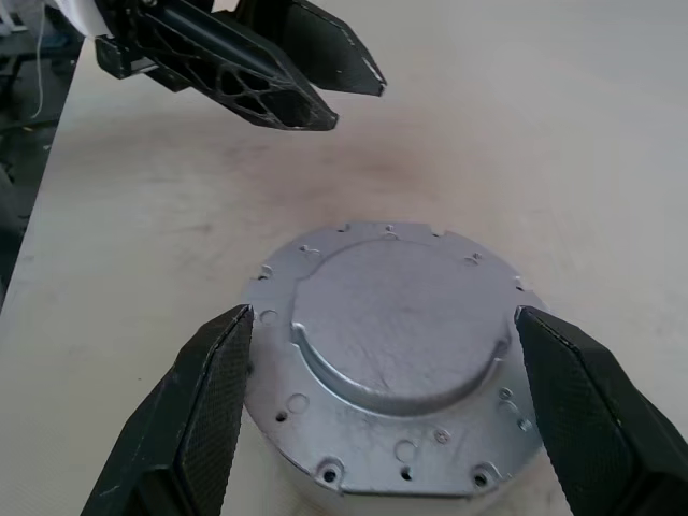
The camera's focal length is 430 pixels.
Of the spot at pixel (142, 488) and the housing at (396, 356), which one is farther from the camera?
That would be the housing at (396, 356).

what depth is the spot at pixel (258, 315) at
Close to 4.4 in.

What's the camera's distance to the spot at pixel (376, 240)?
5.0 in.

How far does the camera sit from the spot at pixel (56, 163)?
9.5 in, roughly.

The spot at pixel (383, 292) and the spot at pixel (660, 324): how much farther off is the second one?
Approximately 1.6 in.

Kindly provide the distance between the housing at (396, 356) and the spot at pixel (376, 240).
My estimate is 1.6 in.

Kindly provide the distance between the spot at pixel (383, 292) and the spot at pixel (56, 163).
Around 8.9 in, point to point.

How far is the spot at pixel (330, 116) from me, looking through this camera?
Estimated at 4.9 in.

